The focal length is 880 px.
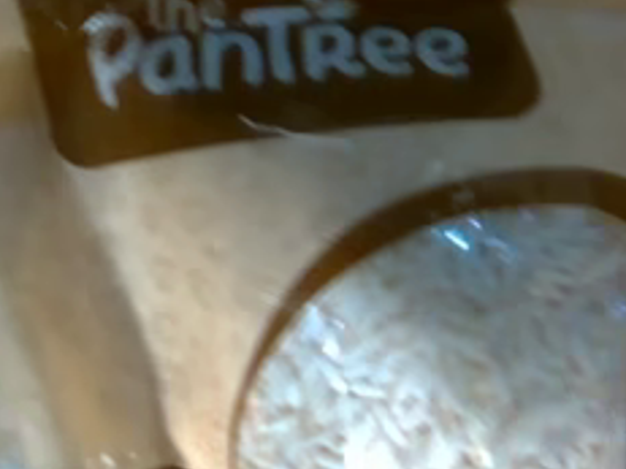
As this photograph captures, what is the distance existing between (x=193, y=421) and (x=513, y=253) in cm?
5.0

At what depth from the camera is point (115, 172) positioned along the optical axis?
122 mm

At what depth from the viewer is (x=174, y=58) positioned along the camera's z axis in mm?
120

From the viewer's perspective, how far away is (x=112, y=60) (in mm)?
121

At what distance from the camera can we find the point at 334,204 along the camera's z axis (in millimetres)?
114

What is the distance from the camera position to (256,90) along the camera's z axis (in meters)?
0.118

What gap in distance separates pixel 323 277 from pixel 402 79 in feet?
0.093

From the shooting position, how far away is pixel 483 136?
11.6 cm

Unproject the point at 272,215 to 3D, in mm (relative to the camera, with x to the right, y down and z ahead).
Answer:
(-6, -3, 116)

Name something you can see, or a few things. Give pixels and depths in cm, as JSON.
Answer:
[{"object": "rice bag", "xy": [388, 250], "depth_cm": 11.3}]

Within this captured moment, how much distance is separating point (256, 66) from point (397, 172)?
2.4 cm

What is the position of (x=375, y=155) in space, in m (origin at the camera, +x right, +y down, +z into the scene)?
(0.007, -0.010, 0.115)

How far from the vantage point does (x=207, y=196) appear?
0.118 metres

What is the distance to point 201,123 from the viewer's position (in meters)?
0.118

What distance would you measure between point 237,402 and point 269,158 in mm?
33
